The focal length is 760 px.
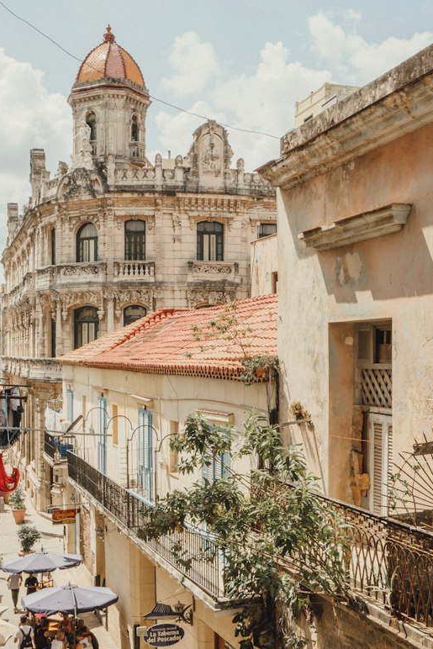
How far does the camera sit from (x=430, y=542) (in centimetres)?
691

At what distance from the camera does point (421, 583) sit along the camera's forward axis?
269 inches

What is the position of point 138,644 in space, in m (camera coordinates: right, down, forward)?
(-1.96, 7.99, 18.72)

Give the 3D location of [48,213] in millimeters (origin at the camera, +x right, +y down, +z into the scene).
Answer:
(-8349, -5497, 37898)

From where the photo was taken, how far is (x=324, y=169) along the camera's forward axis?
1025cm

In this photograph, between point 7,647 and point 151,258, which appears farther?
point 151,258

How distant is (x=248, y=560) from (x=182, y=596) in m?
7.25

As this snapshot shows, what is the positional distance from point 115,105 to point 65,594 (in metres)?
28.4

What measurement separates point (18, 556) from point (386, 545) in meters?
25.1

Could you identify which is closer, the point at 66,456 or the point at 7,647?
the point at 7,647

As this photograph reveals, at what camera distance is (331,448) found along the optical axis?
9844mm

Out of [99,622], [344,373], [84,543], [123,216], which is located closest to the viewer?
[344,373]

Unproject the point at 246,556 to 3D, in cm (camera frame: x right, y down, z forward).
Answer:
(36, 276, 895)

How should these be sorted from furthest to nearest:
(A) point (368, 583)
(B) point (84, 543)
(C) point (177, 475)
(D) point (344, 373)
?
(B) point (84, 543) > (C) point (177, 475) > (D) point (344, 373) > (A) point (368, 583)

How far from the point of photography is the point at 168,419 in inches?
598

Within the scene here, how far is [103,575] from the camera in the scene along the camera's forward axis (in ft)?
75.8

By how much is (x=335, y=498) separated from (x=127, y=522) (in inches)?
302

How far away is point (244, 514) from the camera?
30.4ft

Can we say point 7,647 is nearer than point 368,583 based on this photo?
No

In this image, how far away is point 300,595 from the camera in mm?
8932

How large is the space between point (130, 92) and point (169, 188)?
6.81 metres

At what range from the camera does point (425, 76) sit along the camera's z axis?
775 cm

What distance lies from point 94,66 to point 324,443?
35.0m
